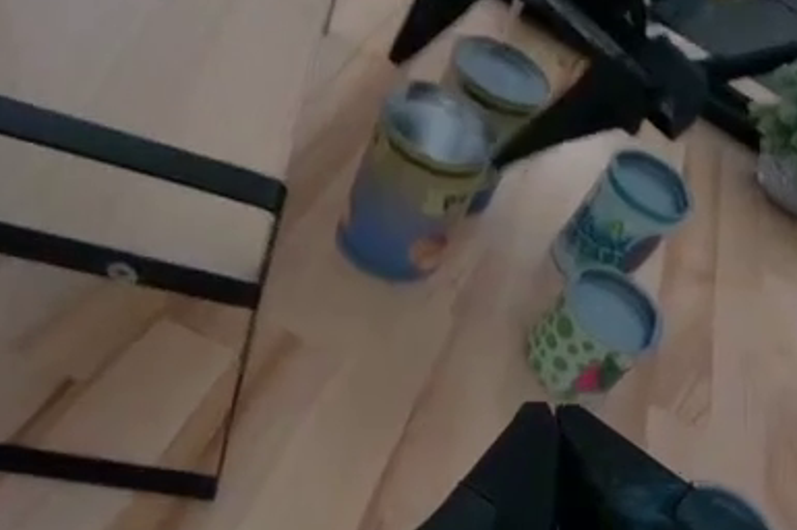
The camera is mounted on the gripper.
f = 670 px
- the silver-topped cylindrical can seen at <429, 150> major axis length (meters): 0.111
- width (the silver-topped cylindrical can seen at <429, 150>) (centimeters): 6.1
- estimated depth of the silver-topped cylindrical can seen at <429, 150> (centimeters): 34.5
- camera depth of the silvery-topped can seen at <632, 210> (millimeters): 430
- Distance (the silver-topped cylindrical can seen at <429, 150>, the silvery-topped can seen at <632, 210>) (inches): 5.9
